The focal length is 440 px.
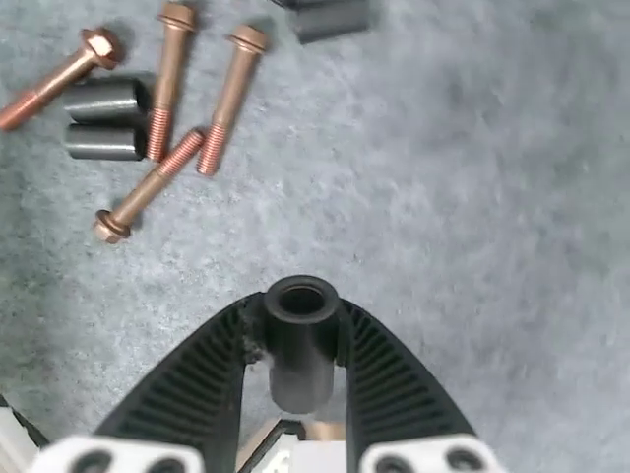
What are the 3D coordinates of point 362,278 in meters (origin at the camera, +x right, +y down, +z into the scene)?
(0.022, 0.024, 0.250)

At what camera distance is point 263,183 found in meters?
0.237

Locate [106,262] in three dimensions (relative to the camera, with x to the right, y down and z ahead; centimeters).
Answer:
(-12.2, 1.4, 24.9)

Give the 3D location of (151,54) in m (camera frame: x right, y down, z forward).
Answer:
(-0.086, -0.090, 0.221)

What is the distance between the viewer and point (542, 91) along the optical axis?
223mm

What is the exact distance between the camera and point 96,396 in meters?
0.272

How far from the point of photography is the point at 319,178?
236mm

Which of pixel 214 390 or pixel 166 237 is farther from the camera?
pixel 166 237

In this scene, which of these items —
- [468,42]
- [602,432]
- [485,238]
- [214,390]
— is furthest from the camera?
[602,432]

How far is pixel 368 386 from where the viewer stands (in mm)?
96

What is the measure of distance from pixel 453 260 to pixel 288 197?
0.098 meters

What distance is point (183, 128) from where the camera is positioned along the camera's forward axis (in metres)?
0.230

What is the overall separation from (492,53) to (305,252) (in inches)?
5.46

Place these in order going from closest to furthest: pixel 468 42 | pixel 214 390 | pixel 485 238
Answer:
1. pixel 214 390
2. pixel 468 42
3. pixel 485 238

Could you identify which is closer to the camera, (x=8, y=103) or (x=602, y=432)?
(x=8, y=103)

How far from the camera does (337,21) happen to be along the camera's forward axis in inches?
7.98

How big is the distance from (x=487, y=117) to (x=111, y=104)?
0.185 m

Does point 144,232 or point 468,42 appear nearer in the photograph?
point 468,42

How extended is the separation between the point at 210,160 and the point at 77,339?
0.447ft

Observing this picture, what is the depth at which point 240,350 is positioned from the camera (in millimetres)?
109

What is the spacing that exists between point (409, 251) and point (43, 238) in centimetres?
20.2

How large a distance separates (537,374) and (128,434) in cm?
25.1

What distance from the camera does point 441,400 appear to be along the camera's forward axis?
90 mm
